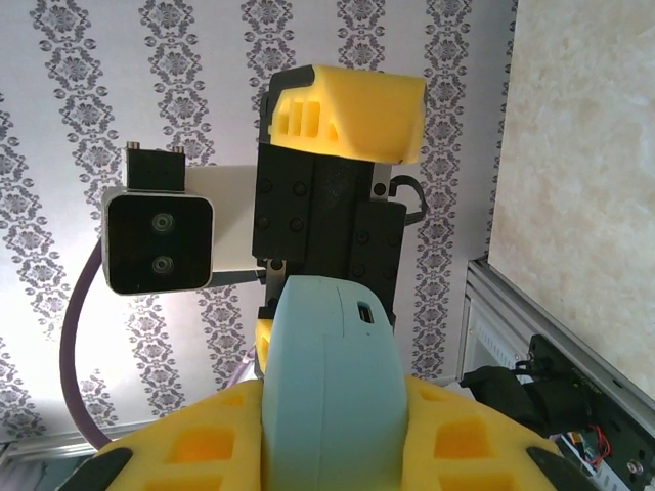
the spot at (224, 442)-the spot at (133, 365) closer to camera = spot at (224, 442)
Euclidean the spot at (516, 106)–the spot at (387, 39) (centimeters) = 21.4
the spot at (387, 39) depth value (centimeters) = 60.1
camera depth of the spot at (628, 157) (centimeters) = 39.7
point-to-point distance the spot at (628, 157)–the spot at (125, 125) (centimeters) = 63.8
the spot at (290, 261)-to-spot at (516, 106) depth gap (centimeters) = 38.7
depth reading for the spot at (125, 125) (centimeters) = 59.3
